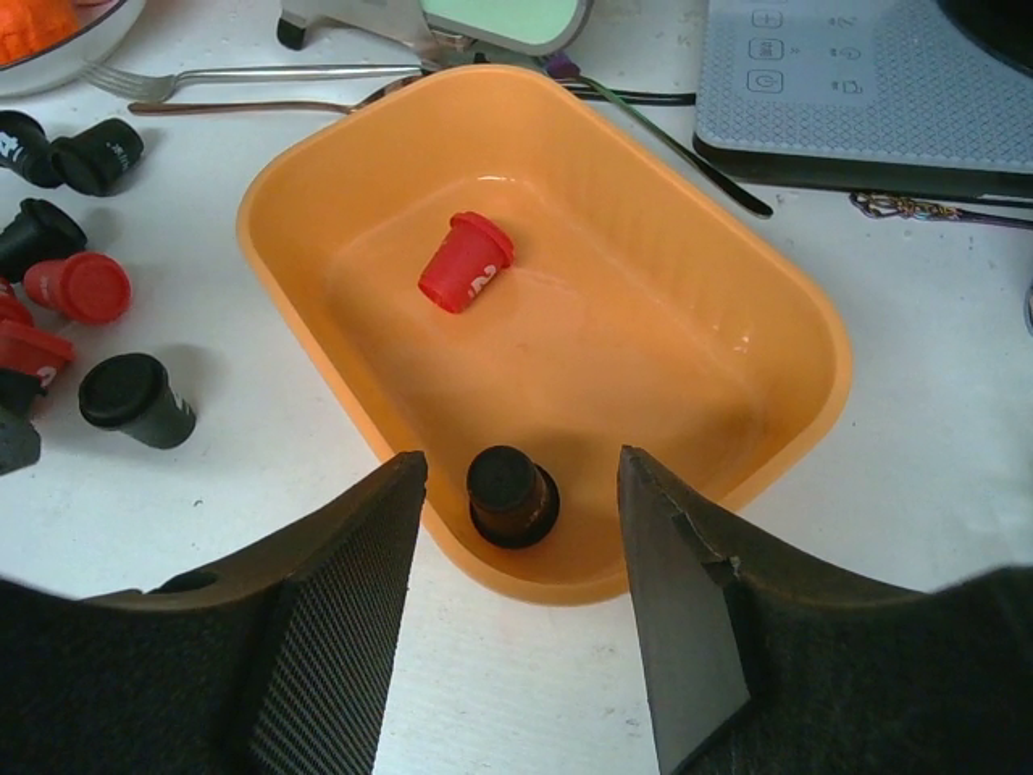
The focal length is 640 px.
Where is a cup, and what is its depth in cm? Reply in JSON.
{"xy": [475, 251], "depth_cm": 30.1}
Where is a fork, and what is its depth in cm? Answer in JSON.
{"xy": [134, 87], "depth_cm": 42.7}
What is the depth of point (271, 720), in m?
0.065
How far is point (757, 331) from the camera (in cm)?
27.5
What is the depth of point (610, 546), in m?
0.255
